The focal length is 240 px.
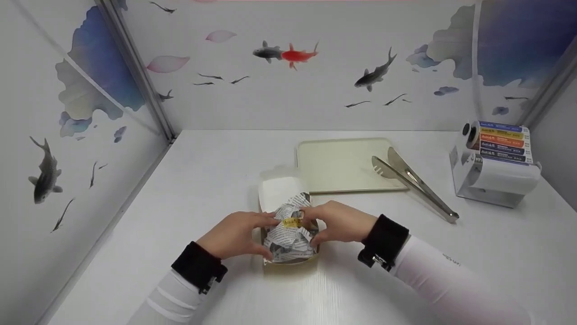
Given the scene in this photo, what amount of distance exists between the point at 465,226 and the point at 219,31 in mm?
795

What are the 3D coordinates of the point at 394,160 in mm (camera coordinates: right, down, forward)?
(315, -3, 685)

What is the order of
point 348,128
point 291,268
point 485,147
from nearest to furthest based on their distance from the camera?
point 291,268 < point 485,147 < point 348,128

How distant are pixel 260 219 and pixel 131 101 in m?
0.59

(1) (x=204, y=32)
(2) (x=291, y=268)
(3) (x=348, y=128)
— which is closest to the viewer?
(2) (x=291, y=268)

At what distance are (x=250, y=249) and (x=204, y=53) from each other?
590 millimetres

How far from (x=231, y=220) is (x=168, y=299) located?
0.16 meters

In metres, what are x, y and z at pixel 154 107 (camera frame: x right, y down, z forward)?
(-0.451, -0.189, 0.829)

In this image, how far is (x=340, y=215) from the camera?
1.413 ft

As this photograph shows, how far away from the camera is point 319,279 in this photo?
484 mm

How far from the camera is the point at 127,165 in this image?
73.5 centimetres

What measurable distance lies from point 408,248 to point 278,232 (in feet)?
0.77

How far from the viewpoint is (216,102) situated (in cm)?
83.3

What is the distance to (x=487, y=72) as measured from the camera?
26.67 inches

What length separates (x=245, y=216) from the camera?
0.47m

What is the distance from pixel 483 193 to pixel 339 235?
1.451 ft

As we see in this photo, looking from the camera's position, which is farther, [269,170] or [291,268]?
[269,170]

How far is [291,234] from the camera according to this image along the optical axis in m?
0.48

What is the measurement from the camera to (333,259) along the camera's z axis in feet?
1.66

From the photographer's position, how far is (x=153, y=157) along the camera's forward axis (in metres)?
0.85

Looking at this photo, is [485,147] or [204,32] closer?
[485,147]

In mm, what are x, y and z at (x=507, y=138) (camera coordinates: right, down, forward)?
(533, -56, 573)

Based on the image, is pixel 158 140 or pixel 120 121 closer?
pixel 120 121
